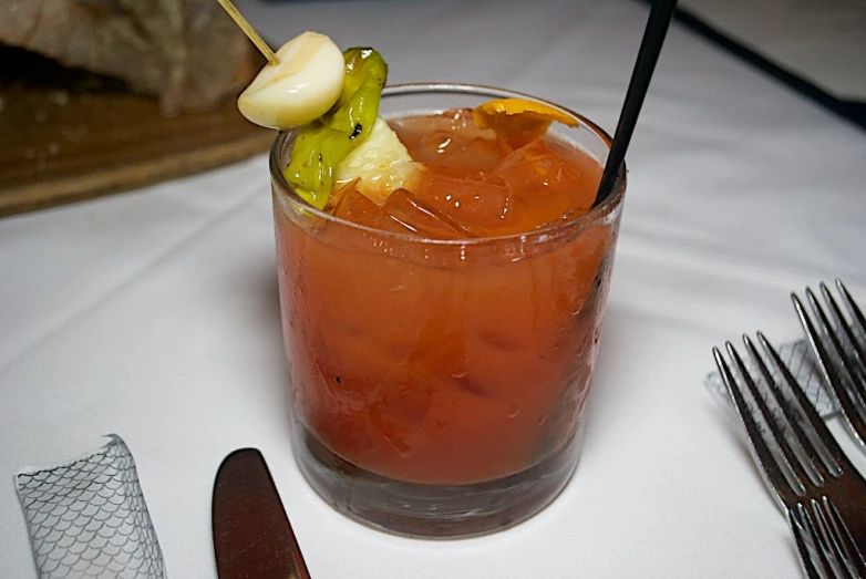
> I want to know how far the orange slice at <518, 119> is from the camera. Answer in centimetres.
Roughly 36.1 cm
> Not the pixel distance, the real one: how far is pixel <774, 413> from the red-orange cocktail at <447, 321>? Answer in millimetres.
Roughly 111 mm
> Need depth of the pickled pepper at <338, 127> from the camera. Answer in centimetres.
Roughly 33.9 cm
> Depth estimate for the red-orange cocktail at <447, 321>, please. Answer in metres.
Roughly 0.316 m
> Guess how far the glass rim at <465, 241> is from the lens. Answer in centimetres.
Roughly 30.6 cm
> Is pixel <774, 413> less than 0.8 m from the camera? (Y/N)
Y
